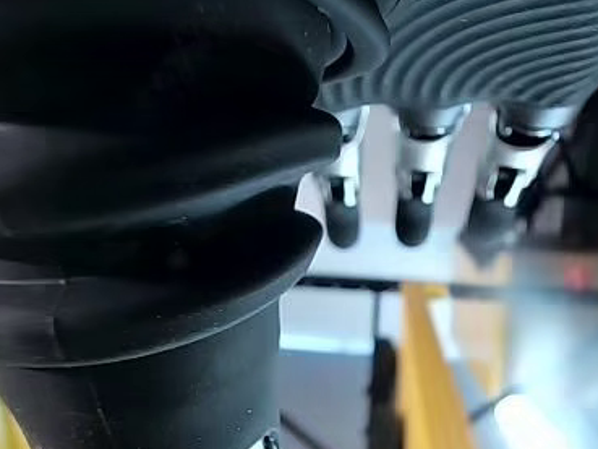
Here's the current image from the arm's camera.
[request] what is distance of pixel column 80, row 269 to the camera
Roughly is fine.
[reply] 6 centimetres.
[request] Report the depth value at pixel column 439, row 112. Roughly is fine.
[reply] 14 centimetres.
[request] Find the difference in distance from the camera, pixel column 559, row 101 versus pixel column 240, row 436. Roughly is fine.
[reply] 3 centimetres.
[request] Let me know the depth of pixel column 15, row 396. Roughly is fine.
[reply] 7 centimetres.
